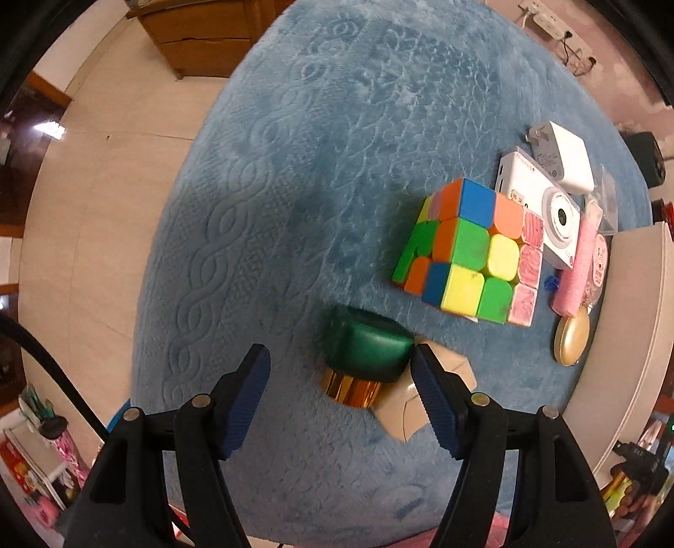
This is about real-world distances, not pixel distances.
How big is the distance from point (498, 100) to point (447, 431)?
0.755 feet

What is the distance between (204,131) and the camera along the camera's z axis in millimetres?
125

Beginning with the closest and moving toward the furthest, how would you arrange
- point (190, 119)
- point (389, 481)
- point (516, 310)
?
point (516, 310) < point (389, 481) < point (190, 119)

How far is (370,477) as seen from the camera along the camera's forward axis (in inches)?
5.95

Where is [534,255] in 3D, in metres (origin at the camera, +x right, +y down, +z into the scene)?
(0.092, -0.012, 0.096)

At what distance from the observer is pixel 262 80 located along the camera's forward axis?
12.5 cm

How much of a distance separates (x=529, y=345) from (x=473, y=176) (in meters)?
0.13

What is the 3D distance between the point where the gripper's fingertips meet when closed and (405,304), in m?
0.05

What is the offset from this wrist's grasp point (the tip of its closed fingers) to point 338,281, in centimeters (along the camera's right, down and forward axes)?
(0.0, -3.5, 0.9)

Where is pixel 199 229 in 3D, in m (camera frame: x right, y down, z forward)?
(-0.079, -0.029, 0.130)

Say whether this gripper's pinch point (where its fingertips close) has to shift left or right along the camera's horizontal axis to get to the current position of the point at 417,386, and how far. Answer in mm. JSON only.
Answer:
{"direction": "right", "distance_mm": 35}

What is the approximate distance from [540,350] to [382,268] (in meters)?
0.16

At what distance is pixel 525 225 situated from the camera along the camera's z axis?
0.10 meters

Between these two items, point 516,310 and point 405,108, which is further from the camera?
point 405,108

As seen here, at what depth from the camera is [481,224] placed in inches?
3.60

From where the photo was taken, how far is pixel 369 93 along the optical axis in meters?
0.13

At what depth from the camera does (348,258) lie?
0.14 metres

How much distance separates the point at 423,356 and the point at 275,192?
0.363ft

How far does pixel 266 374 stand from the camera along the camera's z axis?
0.10 m

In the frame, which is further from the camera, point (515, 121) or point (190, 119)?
point (190, 119)

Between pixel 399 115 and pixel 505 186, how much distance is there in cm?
8.1

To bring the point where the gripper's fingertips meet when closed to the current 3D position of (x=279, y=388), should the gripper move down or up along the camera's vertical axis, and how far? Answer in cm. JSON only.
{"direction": "down", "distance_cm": 2.7}

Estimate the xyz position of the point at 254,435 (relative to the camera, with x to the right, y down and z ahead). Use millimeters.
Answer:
(-55, 99, 140)

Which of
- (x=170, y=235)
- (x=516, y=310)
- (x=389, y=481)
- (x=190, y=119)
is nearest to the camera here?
(x=516, y=310)

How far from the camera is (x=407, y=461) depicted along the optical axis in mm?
153

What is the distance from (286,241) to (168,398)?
0.13 m

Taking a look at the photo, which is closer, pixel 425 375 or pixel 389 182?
pixel 425 375
